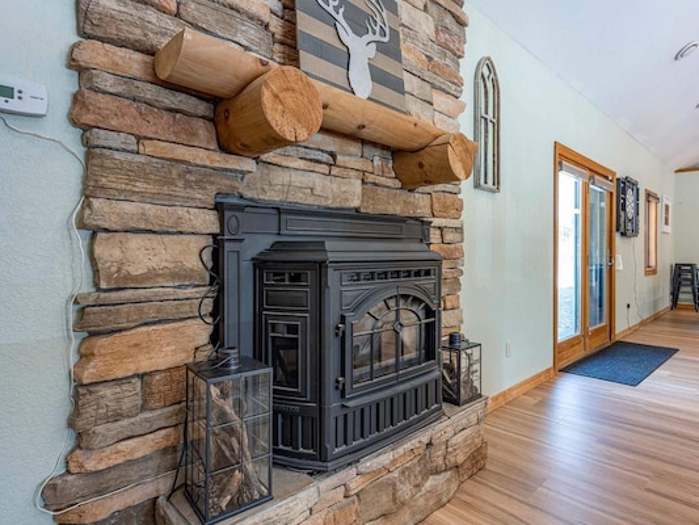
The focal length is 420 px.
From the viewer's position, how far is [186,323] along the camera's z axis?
55.5 inches

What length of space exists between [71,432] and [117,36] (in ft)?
3.71

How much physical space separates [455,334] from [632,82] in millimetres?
3496

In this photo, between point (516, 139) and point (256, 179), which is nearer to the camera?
point (256, 179)

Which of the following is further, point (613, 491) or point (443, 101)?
point (443, 101)

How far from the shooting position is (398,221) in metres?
2.08

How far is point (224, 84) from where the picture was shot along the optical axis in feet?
4.24

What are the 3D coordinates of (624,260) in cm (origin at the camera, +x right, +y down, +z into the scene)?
(354, -3, 522)

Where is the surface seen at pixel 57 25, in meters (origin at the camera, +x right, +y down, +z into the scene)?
(-0.80, -0.65, 1.21)

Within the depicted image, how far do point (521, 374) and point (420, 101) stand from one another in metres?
2.17

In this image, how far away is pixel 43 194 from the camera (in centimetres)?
120

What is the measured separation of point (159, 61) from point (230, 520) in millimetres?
1318

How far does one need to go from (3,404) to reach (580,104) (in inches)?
181

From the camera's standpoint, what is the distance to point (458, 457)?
1921mm

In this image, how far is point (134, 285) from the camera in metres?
1.29

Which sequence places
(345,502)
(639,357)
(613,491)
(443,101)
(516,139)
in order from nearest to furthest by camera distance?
(345,502) → (613,491) → (443,101) → (516,139) → (639,357)

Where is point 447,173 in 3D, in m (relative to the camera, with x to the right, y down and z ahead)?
(0.46, -0.41, 1.93)

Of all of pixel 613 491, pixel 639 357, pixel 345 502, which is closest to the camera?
pixel 345 502

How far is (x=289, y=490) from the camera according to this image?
135 centimetres

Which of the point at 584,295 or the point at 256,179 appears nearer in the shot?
the point at 256,179

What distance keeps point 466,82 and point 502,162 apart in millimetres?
635

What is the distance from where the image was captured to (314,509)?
137cm

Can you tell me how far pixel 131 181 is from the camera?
1.28 m
